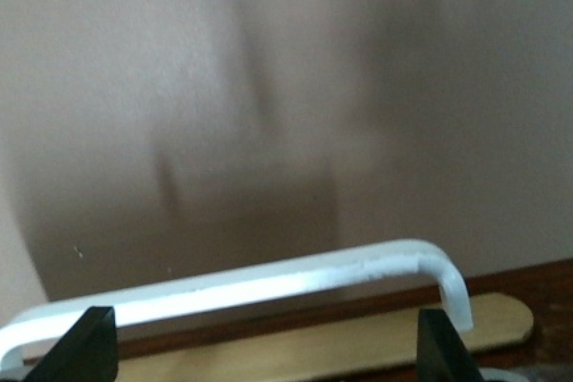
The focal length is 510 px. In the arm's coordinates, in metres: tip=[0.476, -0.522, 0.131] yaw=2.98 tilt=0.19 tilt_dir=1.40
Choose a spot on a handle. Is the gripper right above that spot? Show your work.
Handle: at (271, 284)
Going straight down, the gripper lands at: (270, 303)
Offset right in the picture ≈ 0.001 m
Offset up in the picture ≈ 0.007 m
Picture right, in the arm's axes = (cos(yaw), sin(yaw)) = (cos(2.98), sin(2.98)) = (-0.987, 0.161)
Picture up, in the arm's axes = (-sin(yaw), cos(yaw)) = (-0.161, -0.987)
Move = offset right · picture right + offset up · picture up = 0.001 · (-0.987, 0.161) + 0.007 · (-0.161, -0.987) = (-0.002, -0.007) m
Goal = tip + move = (0.476, -0.522) + (-0.002, -0.007) = (0.474, -0.529) m
Distance to move = √((-0.002)² + (-0.007)²) = 0.007 m
Lined up (within 0.02 m)? 0.007 < 0.02, so yes
